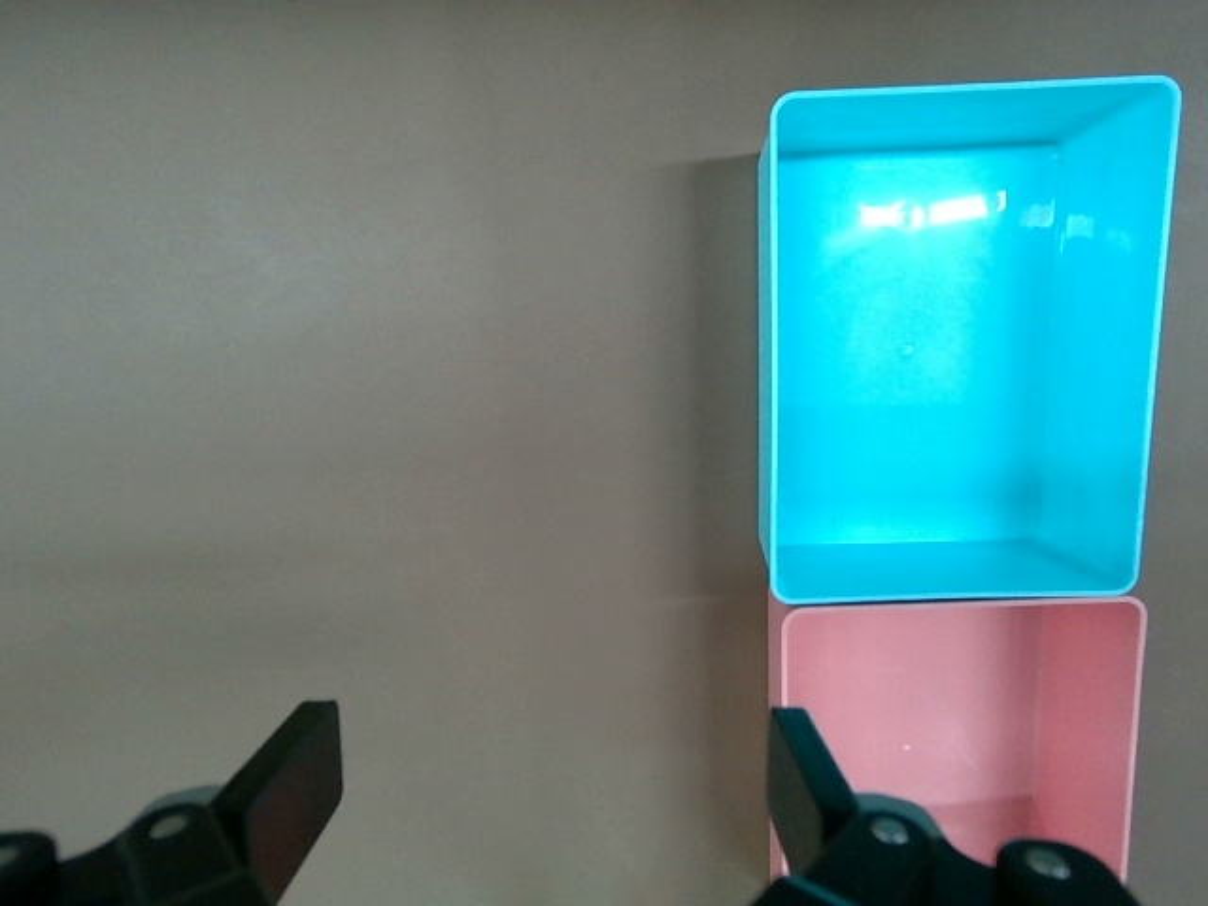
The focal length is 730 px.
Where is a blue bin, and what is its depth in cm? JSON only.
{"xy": [963, 236], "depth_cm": 53.9}
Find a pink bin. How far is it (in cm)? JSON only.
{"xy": [988, 712], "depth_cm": 59.5}
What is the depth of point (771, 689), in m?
0.58
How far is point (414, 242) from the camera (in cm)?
54.8
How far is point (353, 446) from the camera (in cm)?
57.4
